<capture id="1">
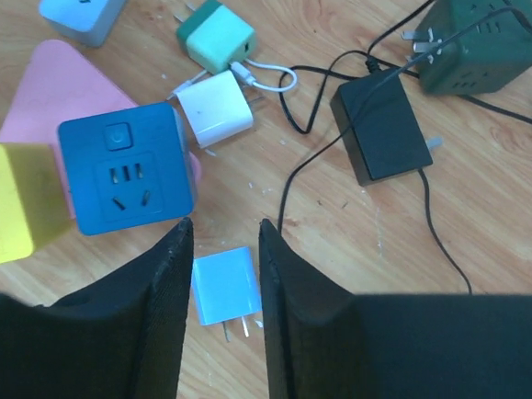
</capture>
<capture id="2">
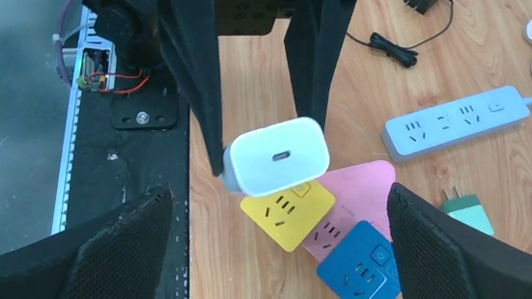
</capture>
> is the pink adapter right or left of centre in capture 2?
right
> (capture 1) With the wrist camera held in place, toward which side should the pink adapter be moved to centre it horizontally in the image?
right
